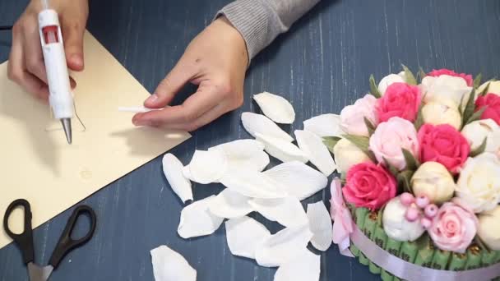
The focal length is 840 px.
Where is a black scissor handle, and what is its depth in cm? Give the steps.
Position in the image: (67, 235)
Edge pixels: (52, 265), (90, 208)
Span in pixels = √((90 − 52)² + (265 − 208)²) = 69 px
True span ≈ 7.5 cm
Depth = focal length × true span / span in pixels = 840 × 7.5 / 69 = 91.3 cm
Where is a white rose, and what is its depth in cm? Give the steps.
Position in the image: (444, 89)
Edge pixels: (420, 88), (471, 89)
Span in pixels = √((471 − 420)² + (89 − 88)²) = 51 px
True span ≈ 5.1 cm
Depth = focal length × true span / span in pixels = 840 × 5.1 / 51 = 84.0 cm
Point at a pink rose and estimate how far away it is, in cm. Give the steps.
Position in the image: (369, 186)
Edge pixels: (344, 185), (395, 187)
Span in pixels = √((395 − 344)² + (187 − 185)²) = 51 px
True span ≈ 4.9 cm
Depth = focal length × true span / span in pixels = 840 × 4.9 / 51 = 80.7 cm
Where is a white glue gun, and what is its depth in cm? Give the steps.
Position in the image: (56, 70)
Edge pixels: (46, 9), (69, 142)
Span in pixels = √((69 − 46)² + (142 − 9)²) = 135 px
True span ≈ 14.6 cm
Depth = focal length × true span / span in pixels = 840 × 14.6 / 135 = 90.8 cm
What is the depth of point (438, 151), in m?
0.795
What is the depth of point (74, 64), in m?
0.975
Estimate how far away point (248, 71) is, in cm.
106.7
